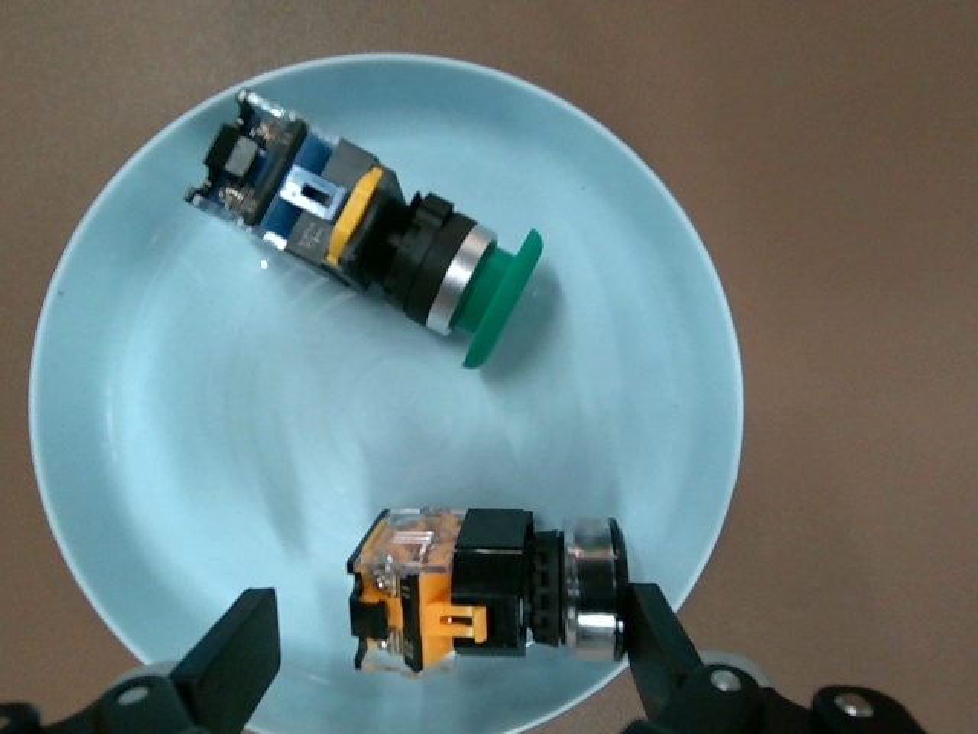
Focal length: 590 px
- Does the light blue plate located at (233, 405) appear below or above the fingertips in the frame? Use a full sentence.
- The light blue plate located at (233, 405) appears above the fingertips in the frame.
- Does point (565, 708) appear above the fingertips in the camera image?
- No.
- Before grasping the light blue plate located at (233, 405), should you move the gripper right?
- no
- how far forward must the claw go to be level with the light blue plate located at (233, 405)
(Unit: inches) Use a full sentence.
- The forward offset of the light blue plate located at (233, 405) from the gripper's fingertips along the gripper's axis is 0.3 inches.
